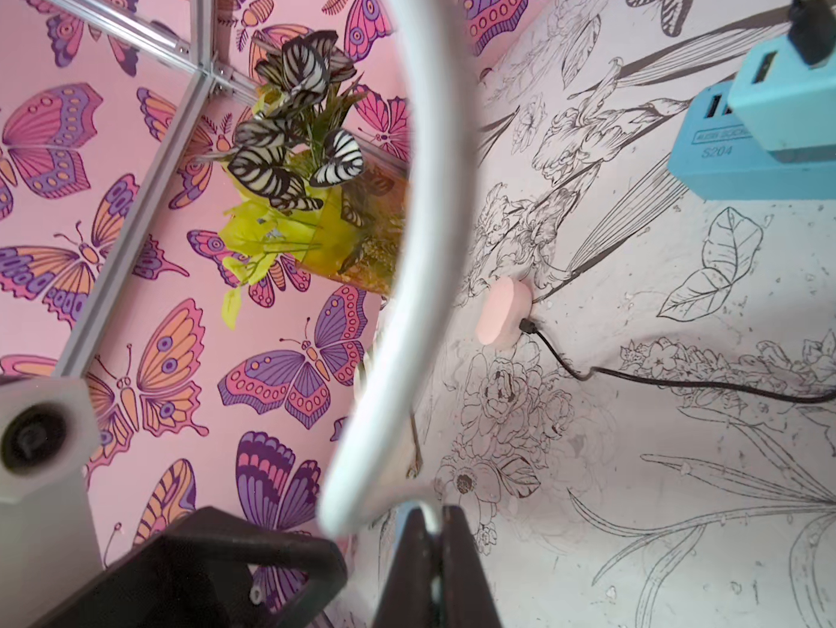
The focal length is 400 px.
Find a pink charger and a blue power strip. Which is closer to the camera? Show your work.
Pink charger: at (510, 296), depth ≈ 33.3 cm
Blue power strip: at (709, 156), depth ≈ 20.8 cm
Comparison: 20.8 < 33.3
Answer: blue power strip
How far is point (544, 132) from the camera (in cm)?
40.9
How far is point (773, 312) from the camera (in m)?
0.189
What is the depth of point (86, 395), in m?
0.151
